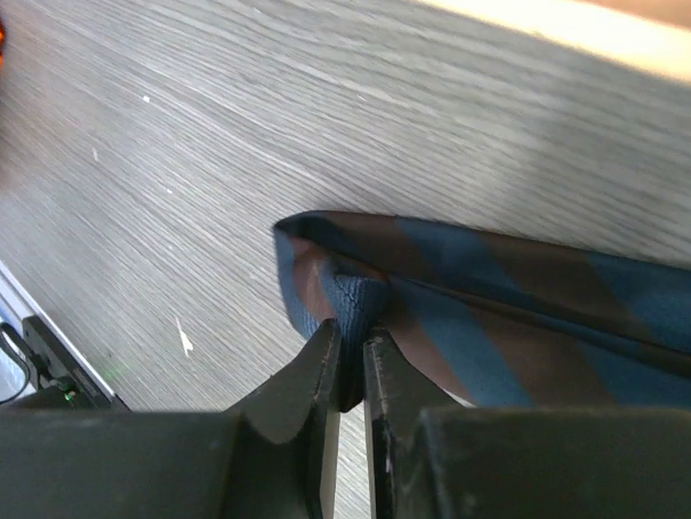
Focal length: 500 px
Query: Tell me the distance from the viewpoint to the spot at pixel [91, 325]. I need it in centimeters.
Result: It's 35.4 centimeters away.
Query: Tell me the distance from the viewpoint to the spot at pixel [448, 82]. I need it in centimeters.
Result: It's 14.3 centimeters away.
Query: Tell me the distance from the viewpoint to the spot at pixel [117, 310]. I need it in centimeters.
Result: It's 32.1 centimeters away.
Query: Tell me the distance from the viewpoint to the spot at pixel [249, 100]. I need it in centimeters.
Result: It's 19.8 centimeters away.
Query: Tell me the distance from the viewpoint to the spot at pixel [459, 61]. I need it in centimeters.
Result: It's 13.9 centimeters away.
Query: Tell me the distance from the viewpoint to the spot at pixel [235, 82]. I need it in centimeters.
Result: It's 20.0 centimeters away.
